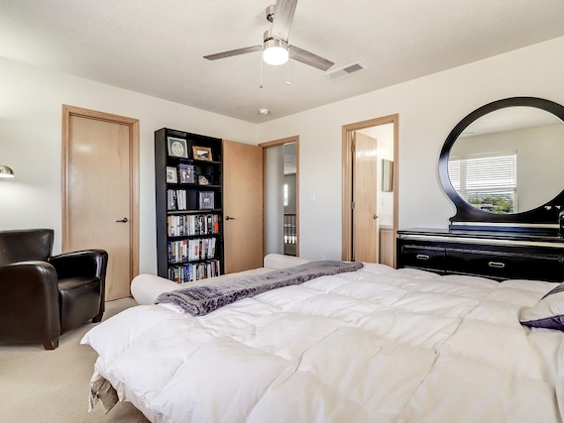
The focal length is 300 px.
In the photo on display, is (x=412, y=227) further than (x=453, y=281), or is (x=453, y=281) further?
(x=412, y=227)

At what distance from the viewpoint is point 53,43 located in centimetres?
261

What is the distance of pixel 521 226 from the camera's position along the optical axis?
2614 mm

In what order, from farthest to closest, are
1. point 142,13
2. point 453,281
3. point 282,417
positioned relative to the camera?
point 142,13 > point 453,281 > point 282,417

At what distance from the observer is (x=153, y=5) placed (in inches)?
83.2

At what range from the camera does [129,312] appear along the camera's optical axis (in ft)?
4.29

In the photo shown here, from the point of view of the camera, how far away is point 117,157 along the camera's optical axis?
3.67 m

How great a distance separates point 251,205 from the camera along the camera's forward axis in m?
4.71

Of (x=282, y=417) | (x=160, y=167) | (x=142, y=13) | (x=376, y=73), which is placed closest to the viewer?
(x=282, y=417)

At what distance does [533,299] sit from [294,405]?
123 cm

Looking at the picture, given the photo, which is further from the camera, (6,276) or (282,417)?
(6,276)

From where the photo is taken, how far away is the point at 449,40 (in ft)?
8.06

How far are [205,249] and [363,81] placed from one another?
9.68ft

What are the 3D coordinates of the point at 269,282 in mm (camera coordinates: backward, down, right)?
(-1648, 396, -69)

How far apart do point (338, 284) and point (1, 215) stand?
3.24 metres

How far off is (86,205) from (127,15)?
214cm

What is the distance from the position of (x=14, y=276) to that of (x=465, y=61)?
427cm

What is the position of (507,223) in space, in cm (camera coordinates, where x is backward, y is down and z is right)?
(-269, 11, 211)

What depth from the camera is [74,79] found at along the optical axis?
3.28m

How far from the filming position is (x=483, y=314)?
43.3 inches

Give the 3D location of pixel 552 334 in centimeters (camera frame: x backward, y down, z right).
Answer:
(-91, 39, 86)

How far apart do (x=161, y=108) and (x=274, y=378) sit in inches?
155
